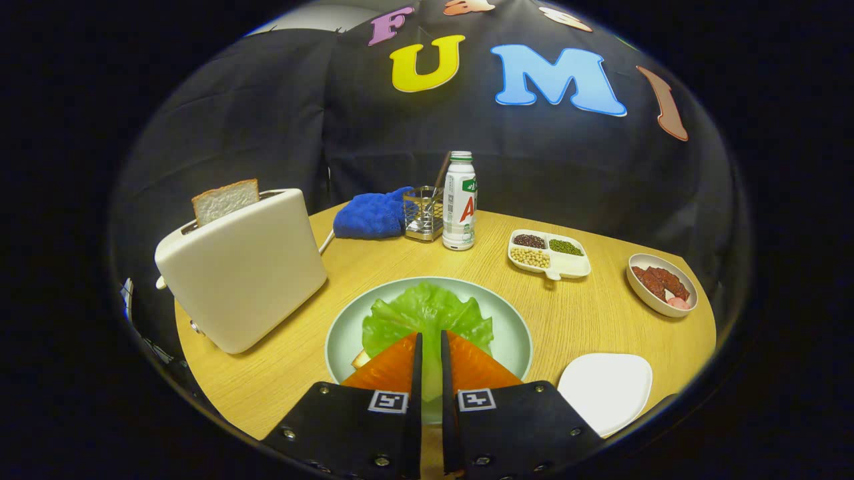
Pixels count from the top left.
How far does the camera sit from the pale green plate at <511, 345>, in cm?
19.1 cm

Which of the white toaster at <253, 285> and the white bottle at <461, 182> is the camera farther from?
The white bottle

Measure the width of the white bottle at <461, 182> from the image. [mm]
59 mm

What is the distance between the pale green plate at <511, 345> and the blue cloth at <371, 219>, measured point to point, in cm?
36.6 cm

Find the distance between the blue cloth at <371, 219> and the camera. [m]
0.433 m

